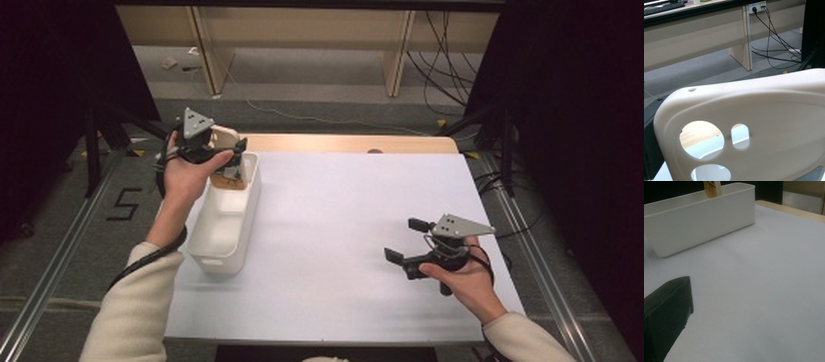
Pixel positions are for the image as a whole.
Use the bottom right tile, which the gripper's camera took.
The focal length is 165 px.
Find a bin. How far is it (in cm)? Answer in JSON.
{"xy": [694, 216], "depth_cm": 34.7}
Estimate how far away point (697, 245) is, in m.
0.389
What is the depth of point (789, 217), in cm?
47.0
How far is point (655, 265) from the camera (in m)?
0.341
